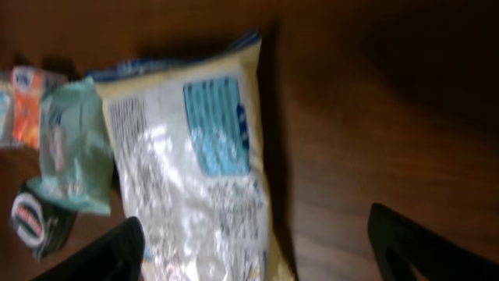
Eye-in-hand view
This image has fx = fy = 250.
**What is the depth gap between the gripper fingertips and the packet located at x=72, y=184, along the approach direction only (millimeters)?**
Approximately 111 mm.

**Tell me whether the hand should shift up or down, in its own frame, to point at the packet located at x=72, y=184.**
It's down.

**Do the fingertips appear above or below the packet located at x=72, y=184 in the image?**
The fingertips appear below the packet located at x=72, y=184 in the image.

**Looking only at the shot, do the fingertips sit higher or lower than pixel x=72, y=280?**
The fingertips are higher in the shot.

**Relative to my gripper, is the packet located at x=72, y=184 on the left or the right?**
I'd say left.

